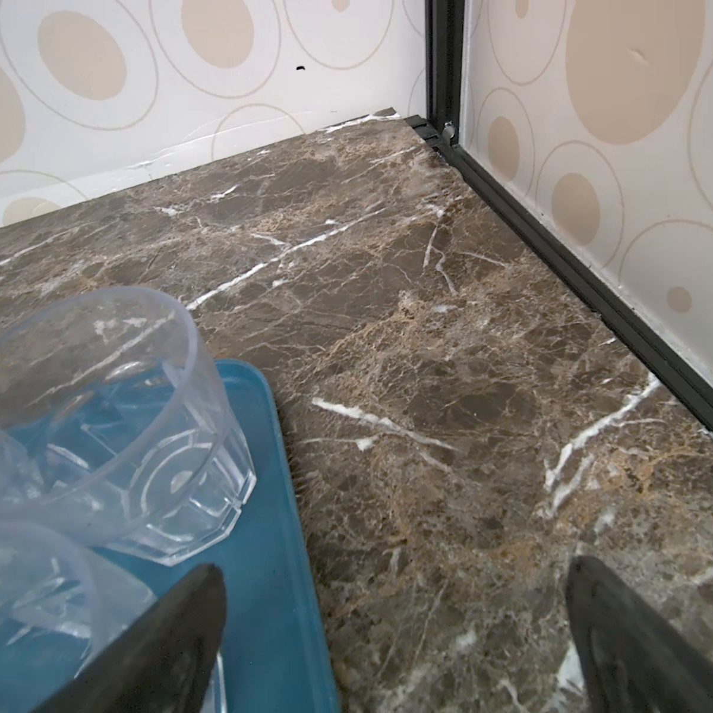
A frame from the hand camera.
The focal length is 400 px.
move needed by the fingertips to reach the blue tray at x=276, y=657, gripper frame
=> About 4.8 centimeters left, 8.4 centimeters down and 2.9 centimeters forward.
